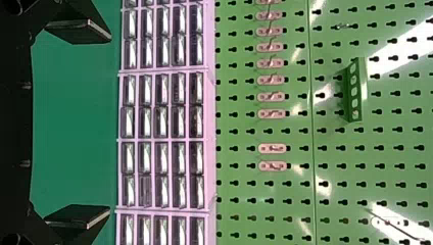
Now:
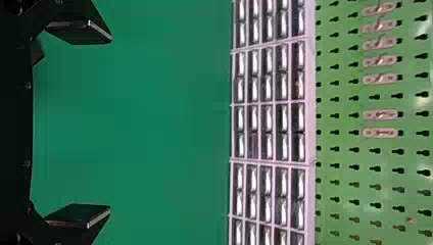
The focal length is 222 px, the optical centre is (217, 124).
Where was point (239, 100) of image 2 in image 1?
[128, 135]
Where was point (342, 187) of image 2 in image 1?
[241, 222]
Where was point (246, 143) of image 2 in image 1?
[137, 187]
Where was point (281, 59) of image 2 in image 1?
[178, 90]
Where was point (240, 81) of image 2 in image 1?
[129, 111]
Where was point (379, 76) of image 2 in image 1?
[271, 111]
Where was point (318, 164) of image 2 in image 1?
[218, 200]
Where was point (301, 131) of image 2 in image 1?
[200, 173]
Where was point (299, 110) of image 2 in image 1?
[198, 150]
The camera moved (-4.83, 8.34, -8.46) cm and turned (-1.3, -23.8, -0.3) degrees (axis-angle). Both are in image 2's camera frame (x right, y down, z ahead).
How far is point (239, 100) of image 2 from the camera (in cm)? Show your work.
In image 1: (128, 135)
Lens distortion: small
With the camera's turn undone = (128, 135) rotated by (1.3, 23.8, 0.3) degrees = (225, 129)
Shift in y = 129 − 100 = 29 px
Pixels from centre = 129 − 124 = 5 px
Depth = (focal length × move down − pixels from centre × move ahead) ÷ shift = (222 × 8.34 − 5 × (-8.46)) ÷ 29 = (1851.48 − (-42.3)) ÷ 29 = 1893.78 ÷ 29 = 65.3 cm
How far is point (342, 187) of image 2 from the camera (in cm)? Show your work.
In image 1: (241, 222)
Lens distortion: small
With the camera's turn undone = (241, 222) rotated by (1.3, 23.8, 0.3) degrees = (344, 230)
Shift in y = 230 − 187 = 43 px
Pixels from centre = 230 − 124 = 106 px
Depth = (focal length × move down − pixels from centre × move ahead) ÷ shift = (222 × 8.34 − 106 × (-8.46)) ÷ 43 = (1851.48 − (-896.76)) ÷ 43 = 2748.24 ÷ 43 = 63.9 cm
